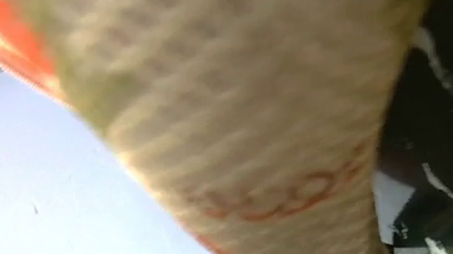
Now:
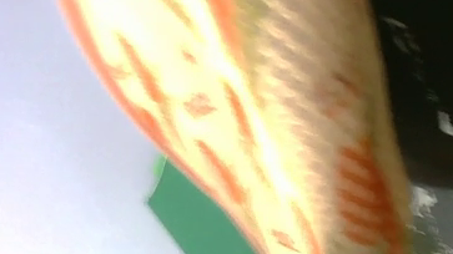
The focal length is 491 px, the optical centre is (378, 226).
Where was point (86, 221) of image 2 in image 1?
[174, 251]
